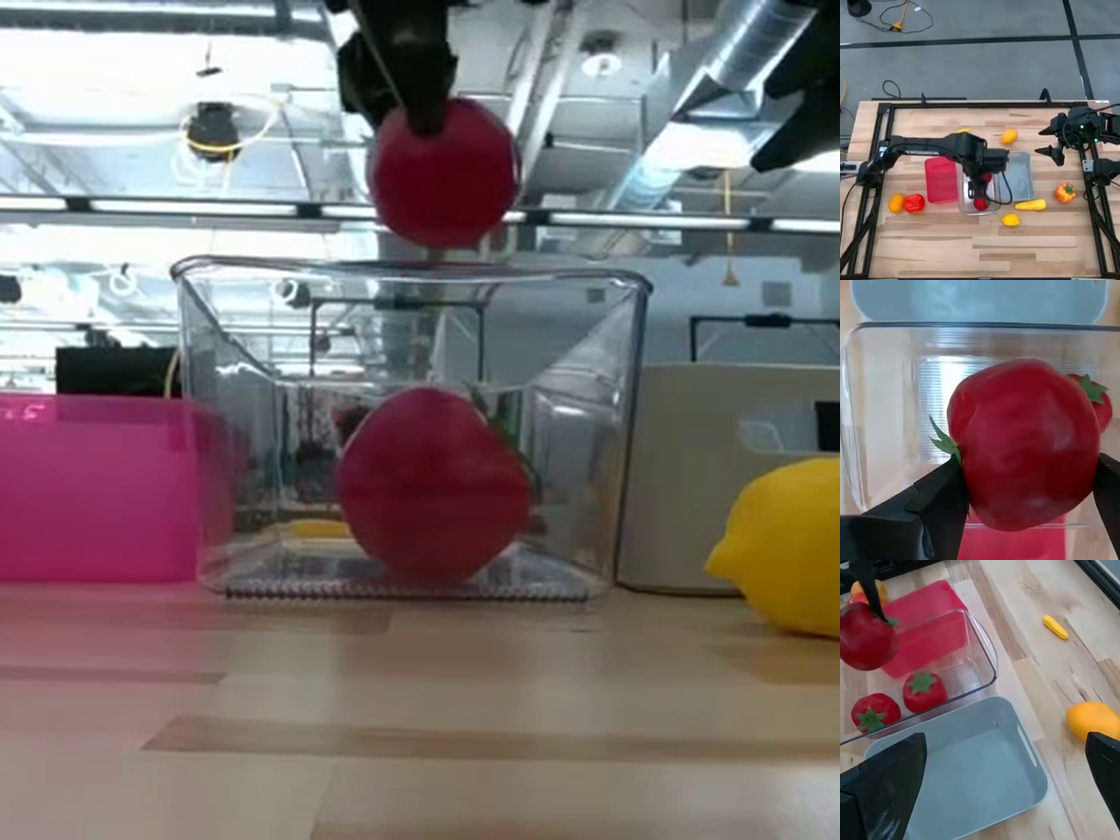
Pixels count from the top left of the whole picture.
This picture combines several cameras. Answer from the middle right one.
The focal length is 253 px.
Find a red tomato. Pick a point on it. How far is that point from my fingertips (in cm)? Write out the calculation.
Where the fingertips would meet: at (1031, 466), depth ≈ 11.0 cm
Red tomato: at (1024, 439), depth ≈ 8.2 cm
Forward = object depth - fingertip depth = 8.2 - 11.0 = -2.8 cm
Right of the fingertips ≈ -0.5 cm
Down from the fingertips ≈ -1.4 cm
Total distance = √(forward² + right² + down²) = √((-2.8)² + (-0.5)² + (-1.4)²) = 3.2 cm
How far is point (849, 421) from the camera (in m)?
0.286
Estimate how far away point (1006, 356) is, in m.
0.275
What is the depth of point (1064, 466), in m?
0.085
